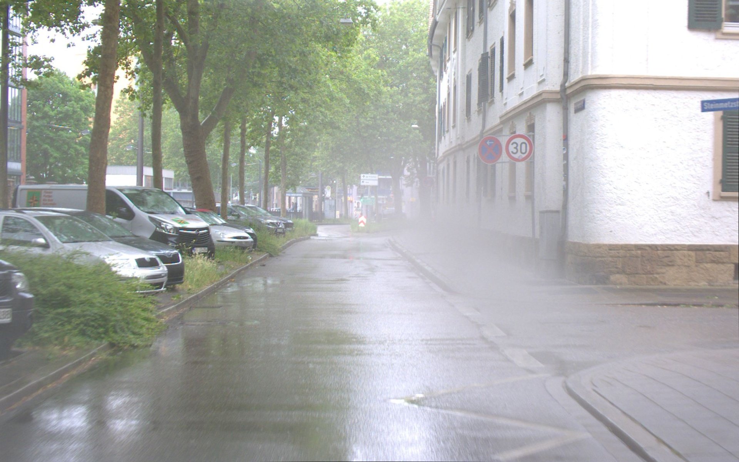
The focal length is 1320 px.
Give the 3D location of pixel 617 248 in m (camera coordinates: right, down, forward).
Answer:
(4.57, 0.39, 24.03)

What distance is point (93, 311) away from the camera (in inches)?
558

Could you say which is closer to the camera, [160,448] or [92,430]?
[160,448]

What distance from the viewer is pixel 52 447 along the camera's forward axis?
27.5 feet

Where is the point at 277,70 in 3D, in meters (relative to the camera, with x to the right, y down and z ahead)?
(-3.20, -5.53, 47.10)

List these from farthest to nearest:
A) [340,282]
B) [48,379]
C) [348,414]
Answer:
[340,282] → [48,379] → [348,414]

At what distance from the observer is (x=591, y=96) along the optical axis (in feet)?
82.2

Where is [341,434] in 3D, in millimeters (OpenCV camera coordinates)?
(-172, 1381, 8836)

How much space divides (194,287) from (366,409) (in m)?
13.7

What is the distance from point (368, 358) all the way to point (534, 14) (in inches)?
765

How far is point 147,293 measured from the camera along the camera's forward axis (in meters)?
16.0

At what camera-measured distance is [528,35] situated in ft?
104

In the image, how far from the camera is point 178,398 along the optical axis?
34.9 ft

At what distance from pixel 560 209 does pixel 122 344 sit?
14.7 metres

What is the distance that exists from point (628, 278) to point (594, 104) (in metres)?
3.30

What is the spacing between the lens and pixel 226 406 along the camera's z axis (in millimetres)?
10078

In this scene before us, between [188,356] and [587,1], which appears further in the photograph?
[587,1]

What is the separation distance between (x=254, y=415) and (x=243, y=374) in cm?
237

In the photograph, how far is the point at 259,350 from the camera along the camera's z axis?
14179 mm

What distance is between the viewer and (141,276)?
1656 centimetres

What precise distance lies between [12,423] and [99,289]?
6184 millimetres

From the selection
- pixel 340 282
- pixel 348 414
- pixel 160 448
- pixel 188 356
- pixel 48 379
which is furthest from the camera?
pixel 340 282

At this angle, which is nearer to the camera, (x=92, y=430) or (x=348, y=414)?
(x=92, y=430)
